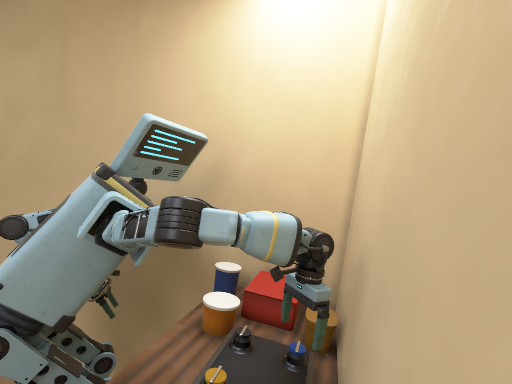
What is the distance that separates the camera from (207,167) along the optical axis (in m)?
1.271

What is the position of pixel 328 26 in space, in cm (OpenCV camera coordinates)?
(29.3, -66.8, 113.8)

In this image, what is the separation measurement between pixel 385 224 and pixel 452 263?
0.259 meters

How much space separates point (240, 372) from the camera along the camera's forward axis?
62.6cm

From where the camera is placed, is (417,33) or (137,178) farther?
(137,178)

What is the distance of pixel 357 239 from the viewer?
2.595ft

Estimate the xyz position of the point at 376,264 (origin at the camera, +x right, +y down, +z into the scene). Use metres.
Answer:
(0.203, 0.122, 0.474)

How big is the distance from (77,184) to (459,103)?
1638 millimetres

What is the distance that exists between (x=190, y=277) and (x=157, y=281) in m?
0.175

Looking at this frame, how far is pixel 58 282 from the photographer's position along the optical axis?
31.78 inches

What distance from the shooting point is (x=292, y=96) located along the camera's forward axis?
1.174 metres

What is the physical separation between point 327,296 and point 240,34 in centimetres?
112.6

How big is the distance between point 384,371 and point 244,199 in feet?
3.072

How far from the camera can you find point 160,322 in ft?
4.362

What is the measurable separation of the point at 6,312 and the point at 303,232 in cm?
88.0

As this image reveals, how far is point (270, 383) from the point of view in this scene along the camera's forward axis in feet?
1.990

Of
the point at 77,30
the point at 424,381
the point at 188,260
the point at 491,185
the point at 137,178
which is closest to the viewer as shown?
the point at 491,185

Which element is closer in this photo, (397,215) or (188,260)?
(397,215)

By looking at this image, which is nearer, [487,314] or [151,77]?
[487,314]

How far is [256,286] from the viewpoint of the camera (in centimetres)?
99.4

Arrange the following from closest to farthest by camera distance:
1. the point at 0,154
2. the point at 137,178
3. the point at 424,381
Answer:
1. the point at 424,381
2. the point at 137,178
3. the point at 0,154

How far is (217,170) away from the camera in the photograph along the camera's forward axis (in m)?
1.259

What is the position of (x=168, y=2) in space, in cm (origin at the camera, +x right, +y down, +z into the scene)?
(-41.1, -89.1, 132.5)
